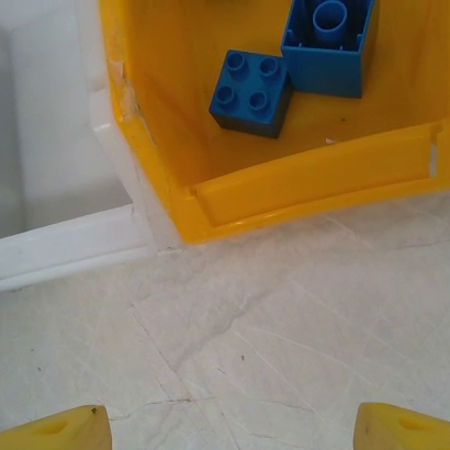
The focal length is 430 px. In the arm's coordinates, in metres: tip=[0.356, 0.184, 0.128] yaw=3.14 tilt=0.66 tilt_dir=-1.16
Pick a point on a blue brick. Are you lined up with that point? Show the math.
Blue brick: pixel (255, 90)
Where the gripper would land, going straight down: (303, 371)
Offset right in the image ≈ -0.012 m
Offset up in the image ≈ 0.126 m
Image right, in the arm's axes = (cos(yaw), sin(yaw)) = (cos(3.14), sin(3.14)) = (-1.000, 0.002)
Image up, in the arm's axes = (-sin(yaw), cos(yaw)) = (-0.002, -1.000)
Move = offset right × image right + offset up × image up = -0.012 × (-1.000, 0.002) + 0.126 × (-0.002, -1.000) = (0.012, -0.126) m
Target = tip + move = (0.356, 0.184) + (0.012, -0.126) = (0.368, 0.058) m
Length of the move = √(0.012² + (-0.126)²) = 0.127 m
Lined up (within 0.02 m)? 0.127 ≥ 0.02, so no
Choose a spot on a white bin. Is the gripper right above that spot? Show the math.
White bin: pixel (1, 142)
Where the gripper would land, going straight down: (303, 371)
Offset right in the image ≈ -0.162 m
Offset up in the image ≈ 0.126 m
Image right, in the arm's axes = (cos(yaw), sin(yaw)) = (cos(3.14), sin(3.14)) = (-1.000, 0.002)
Image up, in the arm's axes = (-sin(yaw), cos(yaw)) = (-0.002, -1.000)
Move = offset right × image right + offset up × image up = -0.162 × (-1.000, 0.002) + 0.126 × (-0.002, -1.000) = (0.162, -0.126) m
Target = tip + move = (0.356, 0.184) + (0.162, -0.126) = (0.518, 0.058) m
Length of the move = √(0.162² + (-0.126)²) = 0.205 m
Lined up (within 0.02 m)? 0.205 ≥ 0.02, so no
